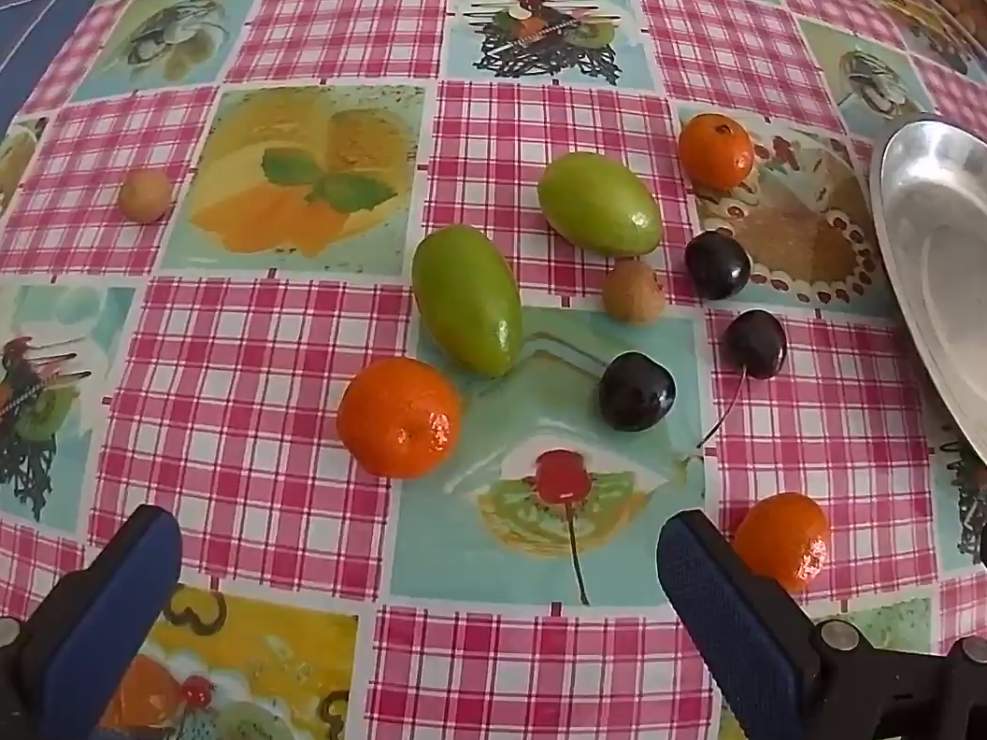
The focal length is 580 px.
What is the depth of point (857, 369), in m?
0.201
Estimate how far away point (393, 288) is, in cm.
23.0
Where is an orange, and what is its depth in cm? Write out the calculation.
Position in the image: (402, 411)
Opposite edges: (337, 417), (460, 417)
Size in pixels = 460 - 337 = 123 px
Real size ~ 3.9 cm
Distance = focal length * real size / size in pixels = 580 * 3.9 / 123 = 18.4 cm
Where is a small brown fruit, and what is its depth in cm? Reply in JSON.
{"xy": [630, 289], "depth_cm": 20.1}
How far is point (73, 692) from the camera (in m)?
0.061
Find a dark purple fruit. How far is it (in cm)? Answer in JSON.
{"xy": [636, 391], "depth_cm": 18.8}
